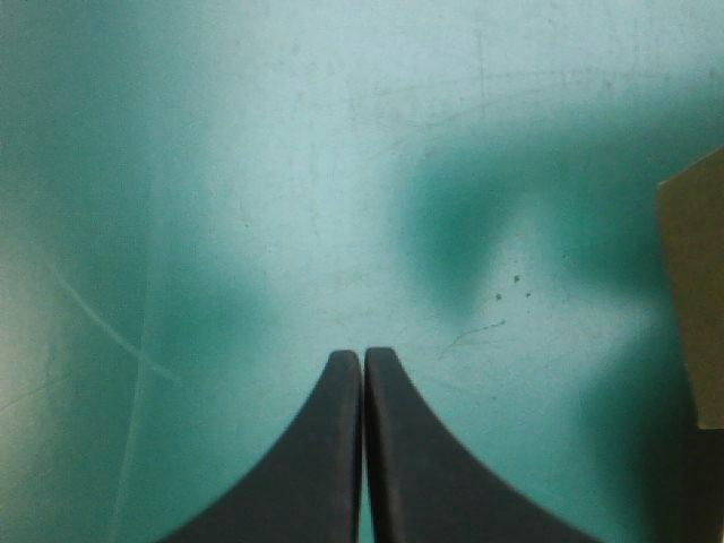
From the lens, the spot at pixel column 636, row 365 is about 12.2 inches away.
Relative to the camera, the spot at pixel column 587, row 274 sits at a depth of 11.8 inches.
The depth of the spot at pixel column 592, row 101 is 11.9 inches.
Measured from the camera, the spot at pixel column 492, row 265 is 11.2 inches away.
Seen from the camera, the spot at pixel column 444, row 65 lies at a depth of 10.8 inches.
The distance from the spot at pixel column 376, row 239 to the spot at pixel column 587, row 274 is 4.8 inches.
